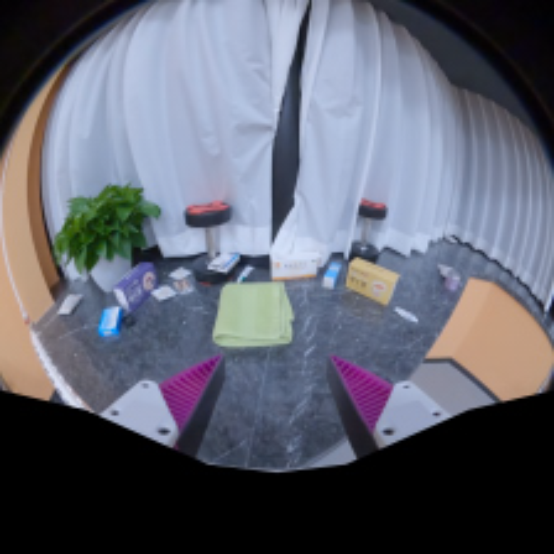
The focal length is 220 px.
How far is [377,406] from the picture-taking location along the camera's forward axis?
0.271 feet

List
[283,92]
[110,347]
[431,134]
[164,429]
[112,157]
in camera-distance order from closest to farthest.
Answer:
[164,429]
[110,347]
[283,92]
[112,157]
[431,134]

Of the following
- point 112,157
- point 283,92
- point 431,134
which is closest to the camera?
point 283,92

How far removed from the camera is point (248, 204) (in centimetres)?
70.7

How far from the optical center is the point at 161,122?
47.7cm

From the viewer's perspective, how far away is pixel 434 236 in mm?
1183

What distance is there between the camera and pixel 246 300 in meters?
0.592

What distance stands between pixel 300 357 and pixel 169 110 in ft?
2.692

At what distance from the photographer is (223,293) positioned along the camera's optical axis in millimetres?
612

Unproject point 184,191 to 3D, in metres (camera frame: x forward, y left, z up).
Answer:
(0.677, 0.330, 0.300)

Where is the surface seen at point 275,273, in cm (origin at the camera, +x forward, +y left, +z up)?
(76.8, 0.5, 1.1)

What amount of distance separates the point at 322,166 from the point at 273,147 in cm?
17.3

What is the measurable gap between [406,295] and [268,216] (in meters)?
0.588

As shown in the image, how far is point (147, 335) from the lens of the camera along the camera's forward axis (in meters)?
0.521

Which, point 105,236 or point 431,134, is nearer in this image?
point 105,236

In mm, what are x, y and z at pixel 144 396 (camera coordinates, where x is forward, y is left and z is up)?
(81, 67, -61)

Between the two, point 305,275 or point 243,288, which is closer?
point 243,288

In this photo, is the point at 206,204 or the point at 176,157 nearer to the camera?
the point at 176,157

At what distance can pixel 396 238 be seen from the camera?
97.5cm

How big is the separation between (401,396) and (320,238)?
72.7 centimetres

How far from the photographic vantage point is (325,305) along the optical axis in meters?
0.666

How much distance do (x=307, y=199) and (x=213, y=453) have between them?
0.760m

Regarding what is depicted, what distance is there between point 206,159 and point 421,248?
1140mm
